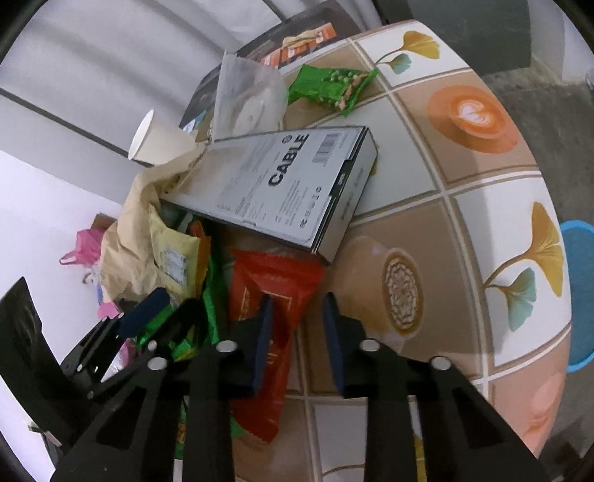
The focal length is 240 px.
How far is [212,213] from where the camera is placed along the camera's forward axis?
0.144m

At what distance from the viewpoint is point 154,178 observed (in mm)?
176

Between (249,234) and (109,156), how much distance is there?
49.55 inches

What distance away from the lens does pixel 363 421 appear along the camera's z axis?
0.089 metres

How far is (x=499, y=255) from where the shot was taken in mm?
79

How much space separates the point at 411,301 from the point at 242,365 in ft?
0.255

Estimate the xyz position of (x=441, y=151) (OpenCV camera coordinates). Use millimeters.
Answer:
(81, -51, 107)

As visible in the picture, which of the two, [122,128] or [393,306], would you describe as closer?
[393,306]

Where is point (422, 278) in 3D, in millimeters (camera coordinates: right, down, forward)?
(58, 17, 98)

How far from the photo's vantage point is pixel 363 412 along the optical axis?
91 millimetres

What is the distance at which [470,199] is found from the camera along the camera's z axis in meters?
0.093

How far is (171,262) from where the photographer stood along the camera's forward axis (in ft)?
0.495

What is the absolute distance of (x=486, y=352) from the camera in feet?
0.229

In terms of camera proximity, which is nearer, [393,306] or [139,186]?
[393,306]

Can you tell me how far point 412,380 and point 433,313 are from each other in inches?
1.64

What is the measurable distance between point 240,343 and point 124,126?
1.182 meters

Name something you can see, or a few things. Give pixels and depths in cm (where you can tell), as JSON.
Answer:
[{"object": "small green wrapper", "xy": [329, 86], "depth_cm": 14.4}, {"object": "grey CABLE box", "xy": [286, 184]}, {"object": "red wrapper", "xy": [271, 276], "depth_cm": 12.7}, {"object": "blue bin", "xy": [580, 292]}, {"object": "tiled table", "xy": [465, 208], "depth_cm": 9.4}]

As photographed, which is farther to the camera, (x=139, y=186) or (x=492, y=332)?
(x=139, y=186)
